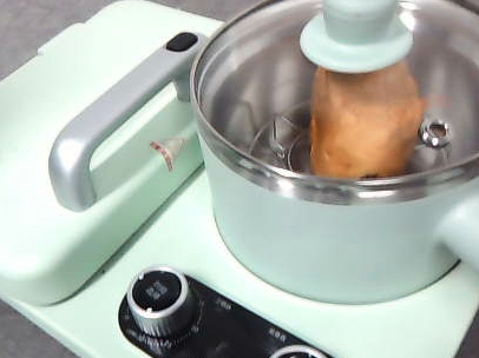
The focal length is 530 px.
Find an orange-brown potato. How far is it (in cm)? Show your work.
Position in the image: (367, 114)
Edge pixels: (310, 122), (421, 118)
Size in the image = sqrt((421 - 310)^2 + (122 - 118)^2) = 111 px
Actual size: about 5.3 cm
Distance = focal length * actual size / size in the image = 530 * 5.3 / 111 = 25.3 cm
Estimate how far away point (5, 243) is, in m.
0.298
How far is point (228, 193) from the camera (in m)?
0.263
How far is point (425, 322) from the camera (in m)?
0.268
